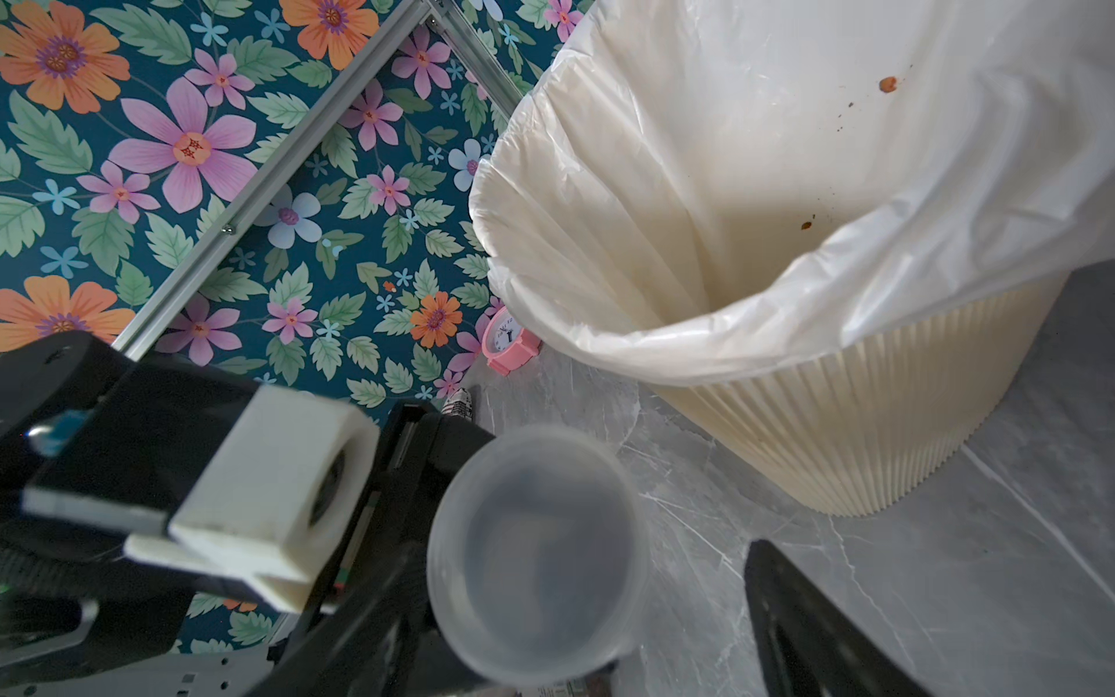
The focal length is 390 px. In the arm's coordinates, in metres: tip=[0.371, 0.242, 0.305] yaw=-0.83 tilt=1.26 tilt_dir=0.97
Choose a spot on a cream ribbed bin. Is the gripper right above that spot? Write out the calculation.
Cream ribbed bin: at (849, 424)
Where the gripper would land: (815, 661)
Error right in the image ≈ 0.070 m
Error up in the image ≈ 0.054 m
Image right, in the arm's axes = (cos(yaw), sin(yaw)) = (cos(-0.83), sin(-0.83)) = (0.675, -0.738)
Image up, in the arm's axes = (-sin(yaw), cos(yaw)) = (0.738, 0.675)
Move = error right × image right + error up × image up = 0.070 × (0.675, -0.738) + 0.054 × (0.738, 0.675) = (0.087, -0.015) m
New position = tip + move = (0.371, 0.242) + (0.087, -0.015) = (0.458, 0.227) m
Distance to move = √(0.087² + (-0.015)²) = 0.088 m
Lined up (within 0.02 m)? 0.088 ≥ 0.02, so no
